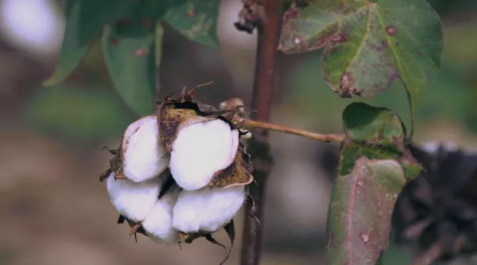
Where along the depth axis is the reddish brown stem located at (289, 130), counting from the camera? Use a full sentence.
The estimated depth of the reddish brown stem located at (289, 130) from the camera is 0.425 m.
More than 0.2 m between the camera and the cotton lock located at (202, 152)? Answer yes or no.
yes
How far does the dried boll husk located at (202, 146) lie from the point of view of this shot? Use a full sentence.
The range from the camera to the dried boll husk located at (202, 146) is 0.386 m.
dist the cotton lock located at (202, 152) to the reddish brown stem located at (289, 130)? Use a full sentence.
The direct distance between the cotton lock located at (202, 152) and the reddish brown stem located at (289, 130) works out to 0.059 m.
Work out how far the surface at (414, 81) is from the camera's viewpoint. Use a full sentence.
The photo places the surface at (414, 81) at a depth of 0.437 m.
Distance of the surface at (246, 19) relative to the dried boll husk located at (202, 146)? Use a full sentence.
The dried boll husk located at (202, 146) and the surface at (246, 19) are 0.099 m apart.
